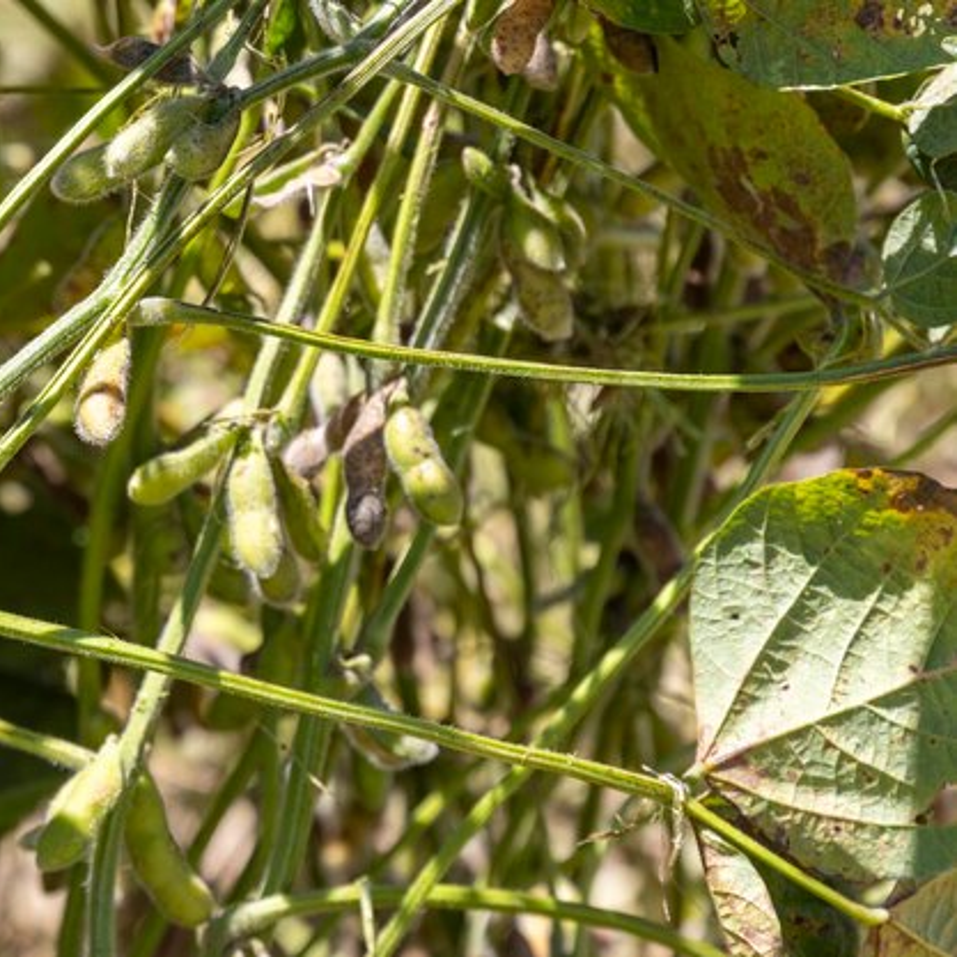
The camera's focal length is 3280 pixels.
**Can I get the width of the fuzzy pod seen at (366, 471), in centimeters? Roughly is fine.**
1

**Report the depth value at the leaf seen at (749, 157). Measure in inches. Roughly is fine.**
34

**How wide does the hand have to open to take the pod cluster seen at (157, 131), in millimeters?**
36

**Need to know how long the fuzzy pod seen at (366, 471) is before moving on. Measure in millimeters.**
39

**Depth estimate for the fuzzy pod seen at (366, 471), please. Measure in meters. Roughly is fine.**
0.83

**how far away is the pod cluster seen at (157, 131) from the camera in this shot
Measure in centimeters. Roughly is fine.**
74

